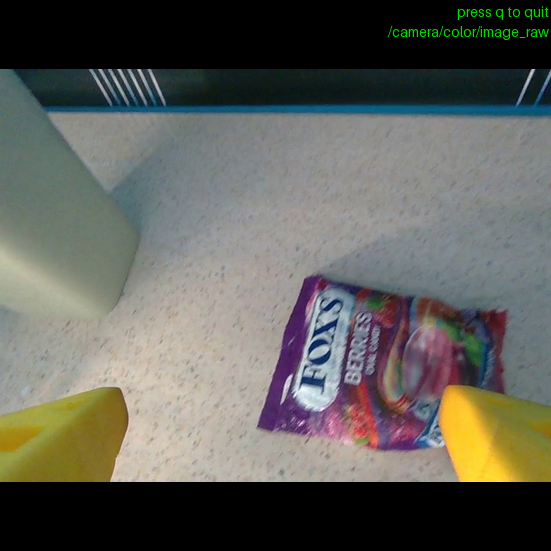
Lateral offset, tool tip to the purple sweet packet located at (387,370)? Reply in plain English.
From here, 2.9 in to the right.
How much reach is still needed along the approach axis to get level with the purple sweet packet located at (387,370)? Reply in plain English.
The purple sweet packet located at (387,370) is 4.3 in ahead.
